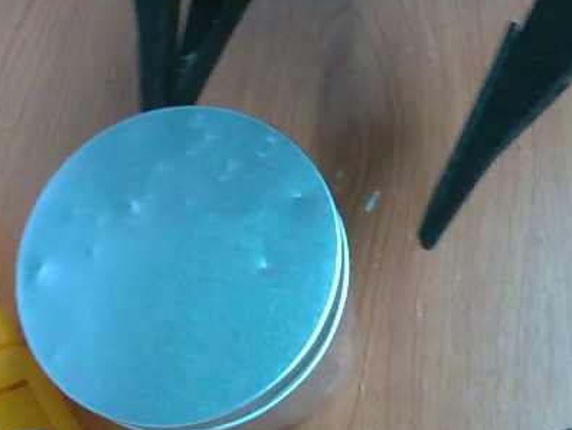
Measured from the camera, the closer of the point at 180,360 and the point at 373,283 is the point at 180,360.
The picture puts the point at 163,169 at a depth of 5.9in.
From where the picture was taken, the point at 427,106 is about 10.2in away.
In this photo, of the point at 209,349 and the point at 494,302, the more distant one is the point at 494,302.
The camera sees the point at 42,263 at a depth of 5.7in.
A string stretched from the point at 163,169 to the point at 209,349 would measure 2.0in.
